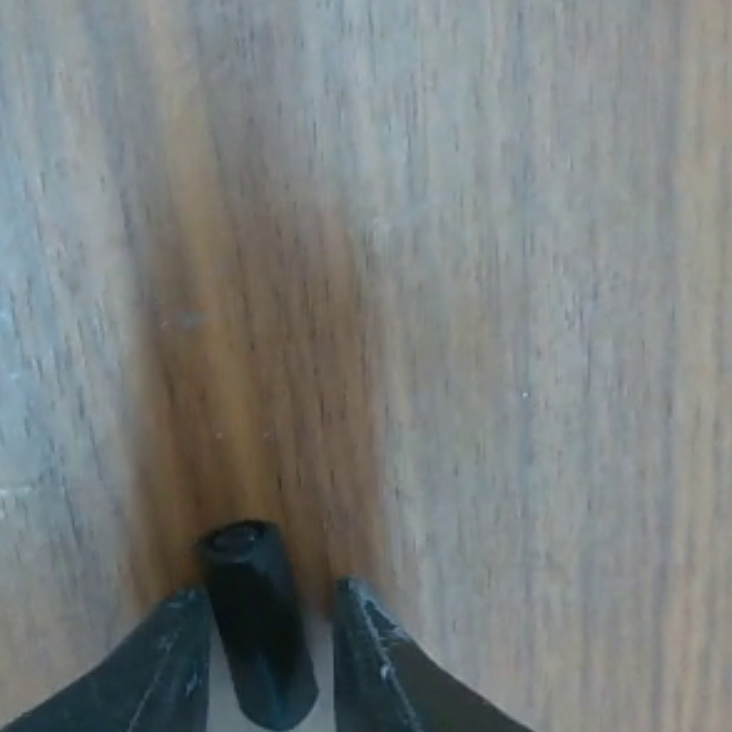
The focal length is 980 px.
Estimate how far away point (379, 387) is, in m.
0.141
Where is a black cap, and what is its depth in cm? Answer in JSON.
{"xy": [257, 591], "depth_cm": 14.1}
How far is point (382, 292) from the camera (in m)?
0.136
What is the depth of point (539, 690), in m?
0.162
